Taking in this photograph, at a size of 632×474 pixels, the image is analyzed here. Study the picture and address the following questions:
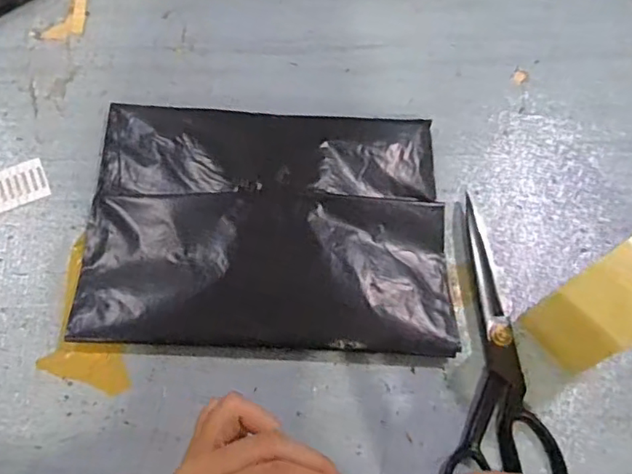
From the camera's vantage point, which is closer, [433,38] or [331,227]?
[331,227]

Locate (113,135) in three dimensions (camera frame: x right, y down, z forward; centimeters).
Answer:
(-16.8, -8.4, 46.4)

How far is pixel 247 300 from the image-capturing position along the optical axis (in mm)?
420

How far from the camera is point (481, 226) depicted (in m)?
0.469

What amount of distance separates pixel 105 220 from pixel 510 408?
1.082 feet

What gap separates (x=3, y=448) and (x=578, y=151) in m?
0.507

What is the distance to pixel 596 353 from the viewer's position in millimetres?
357

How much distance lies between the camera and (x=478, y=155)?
0.496m

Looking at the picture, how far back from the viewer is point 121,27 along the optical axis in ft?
1.727

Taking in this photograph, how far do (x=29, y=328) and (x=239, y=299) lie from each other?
0.515 ft

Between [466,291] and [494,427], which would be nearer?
[494,427]

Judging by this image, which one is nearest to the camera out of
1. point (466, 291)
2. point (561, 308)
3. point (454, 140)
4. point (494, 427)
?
point (561, 308)

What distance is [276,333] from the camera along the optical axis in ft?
1.368

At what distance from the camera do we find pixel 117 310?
1.354 ft

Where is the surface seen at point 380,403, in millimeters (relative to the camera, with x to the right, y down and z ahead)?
(45, 118, 410)

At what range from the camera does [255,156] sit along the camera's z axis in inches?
17.81

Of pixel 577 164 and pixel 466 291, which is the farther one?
pixel 577 164

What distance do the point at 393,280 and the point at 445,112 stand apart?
17.4 centimetres

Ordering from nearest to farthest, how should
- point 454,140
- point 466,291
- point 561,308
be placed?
point 561,308 → point 466,291 → point 454,140

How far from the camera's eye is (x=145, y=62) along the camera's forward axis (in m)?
0.512

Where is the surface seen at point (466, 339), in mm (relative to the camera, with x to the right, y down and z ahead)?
(112, 77, 432)

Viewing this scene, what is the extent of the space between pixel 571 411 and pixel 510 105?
26.4 centimetres

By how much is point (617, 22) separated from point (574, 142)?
0.149 metres
